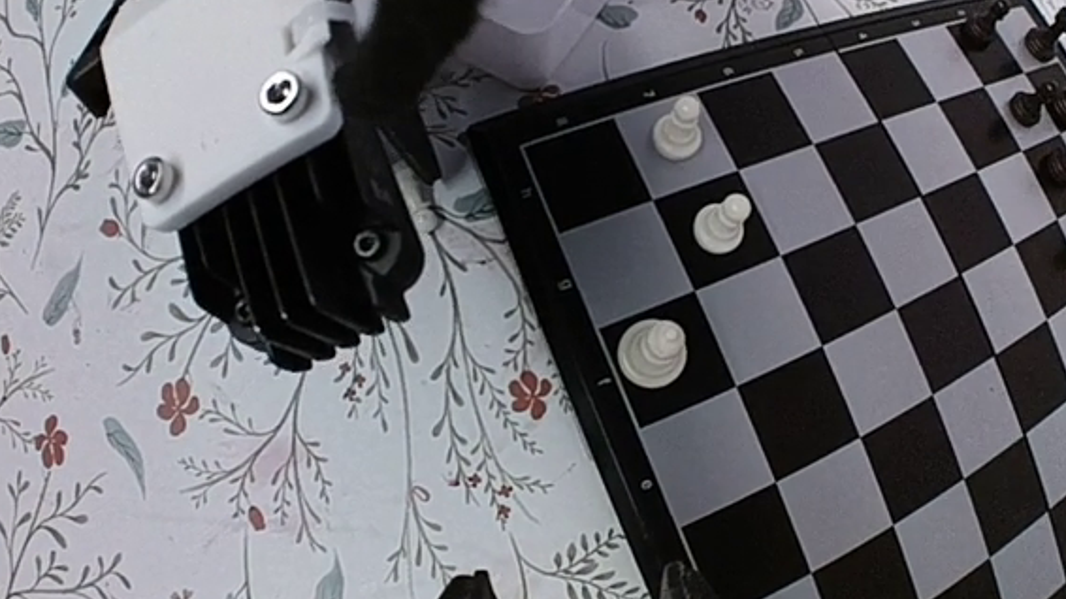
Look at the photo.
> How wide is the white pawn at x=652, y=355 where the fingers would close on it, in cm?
1.9
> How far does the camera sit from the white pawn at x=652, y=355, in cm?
17.6
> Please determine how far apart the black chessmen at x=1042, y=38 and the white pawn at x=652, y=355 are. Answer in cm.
23.8
